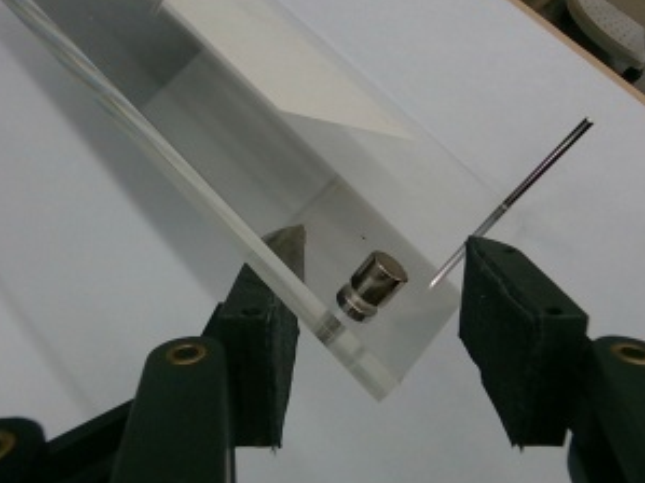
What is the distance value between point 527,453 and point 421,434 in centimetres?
5.0

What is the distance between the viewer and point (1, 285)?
0.192 metres

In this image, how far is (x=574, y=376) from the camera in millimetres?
72

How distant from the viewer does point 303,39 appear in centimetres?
32.3

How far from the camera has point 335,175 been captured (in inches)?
10.33

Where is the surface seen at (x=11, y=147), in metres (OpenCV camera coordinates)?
(-0.146, -0.044, 0.226)

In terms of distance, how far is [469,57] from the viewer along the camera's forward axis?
36.2 centimetres

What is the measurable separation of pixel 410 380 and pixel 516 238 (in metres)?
0.116

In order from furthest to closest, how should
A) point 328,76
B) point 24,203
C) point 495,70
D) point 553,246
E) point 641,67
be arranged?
point 641,67 > point 495,70 > point 328,76 > point 553,246 > point 24,203

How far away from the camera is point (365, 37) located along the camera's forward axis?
342mm

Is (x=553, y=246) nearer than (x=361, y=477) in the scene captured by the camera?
No

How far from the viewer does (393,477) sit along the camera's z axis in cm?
18.5

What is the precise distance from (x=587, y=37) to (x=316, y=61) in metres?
1.789

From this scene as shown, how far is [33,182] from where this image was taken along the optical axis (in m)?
0.219

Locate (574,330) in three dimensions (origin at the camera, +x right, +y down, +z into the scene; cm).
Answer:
(3.9, 1.4, 7.0)

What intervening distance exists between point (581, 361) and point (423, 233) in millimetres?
185

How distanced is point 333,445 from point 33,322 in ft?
0.418

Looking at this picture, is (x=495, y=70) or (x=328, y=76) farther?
(x=495, y=70)

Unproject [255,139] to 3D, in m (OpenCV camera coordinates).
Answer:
(-0.037, -0.057, 0.263)

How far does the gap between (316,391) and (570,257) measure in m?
0.177

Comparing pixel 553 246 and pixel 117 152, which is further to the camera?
pixel 553 246

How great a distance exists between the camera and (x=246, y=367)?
2.95 inches

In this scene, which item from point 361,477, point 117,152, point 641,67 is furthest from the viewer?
point 641,67
